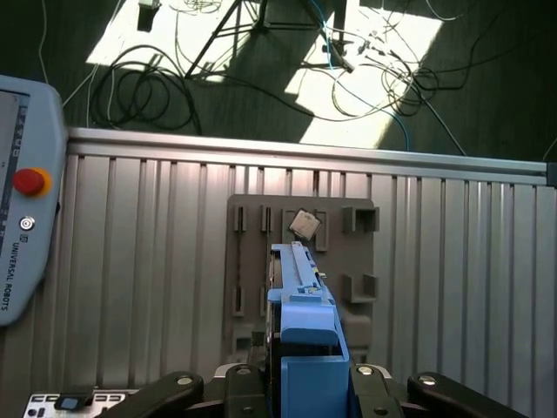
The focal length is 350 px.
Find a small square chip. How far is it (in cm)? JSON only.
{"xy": [304, 223], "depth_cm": 46.8}
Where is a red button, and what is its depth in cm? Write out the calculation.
Pixel: (29, 182)
Edge pixels: (22, 193), (34, 170)
Apparent size = sqrt((34 - 22)^2 + (193 - 170)^2) = 26 px
Actual size ≈ 3.0 cm
Distance from the camera = focal length * actual size / apparent size = 350 * 3.0 / 26 = 40.4 cm
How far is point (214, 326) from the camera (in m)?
0.46
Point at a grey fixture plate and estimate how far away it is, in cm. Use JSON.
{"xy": [355, 252], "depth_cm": 48.8}
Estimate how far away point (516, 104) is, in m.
1.46
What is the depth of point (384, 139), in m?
1.39
